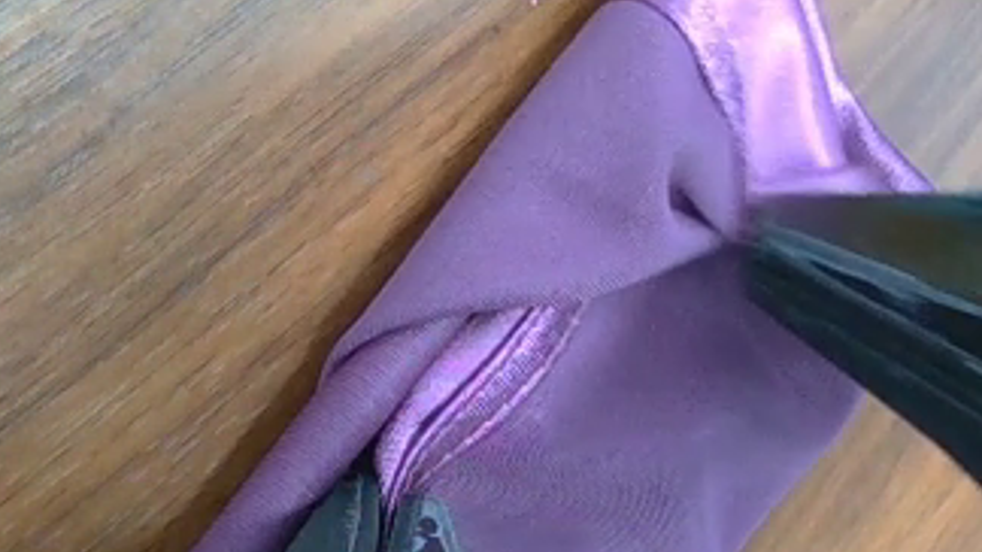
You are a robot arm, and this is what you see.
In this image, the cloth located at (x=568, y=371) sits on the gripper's right.
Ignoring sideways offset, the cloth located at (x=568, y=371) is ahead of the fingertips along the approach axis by 0.02 m.
